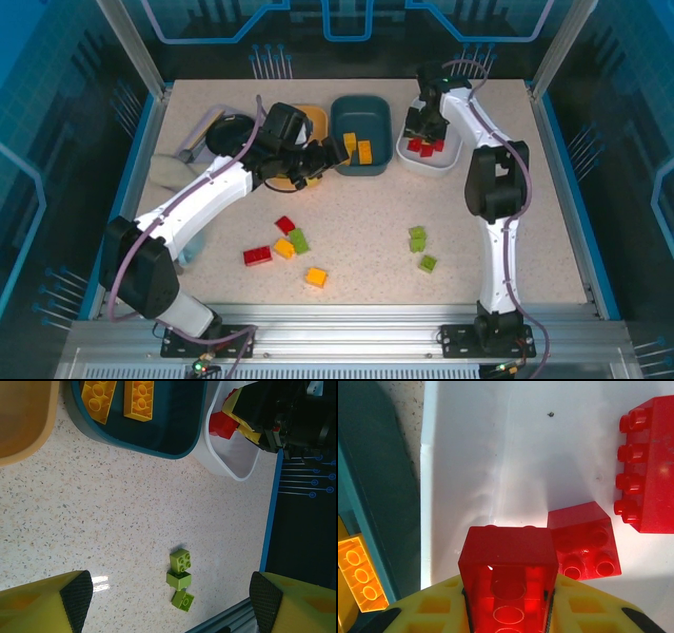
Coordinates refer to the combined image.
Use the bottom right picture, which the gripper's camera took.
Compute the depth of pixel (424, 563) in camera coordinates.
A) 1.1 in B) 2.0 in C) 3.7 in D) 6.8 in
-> C
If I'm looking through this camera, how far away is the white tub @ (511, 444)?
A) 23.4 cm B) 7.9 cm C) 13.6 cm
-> C
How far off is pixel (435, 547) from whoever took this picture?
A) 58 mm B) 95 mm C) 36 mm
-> B
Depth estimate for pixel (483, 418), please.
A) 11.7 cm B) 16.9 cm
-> A
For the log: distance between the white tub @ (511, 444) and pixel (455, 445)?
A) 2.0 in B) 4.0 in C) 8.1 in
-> A
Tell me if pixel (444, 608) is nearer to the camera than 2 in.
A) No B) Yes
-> A
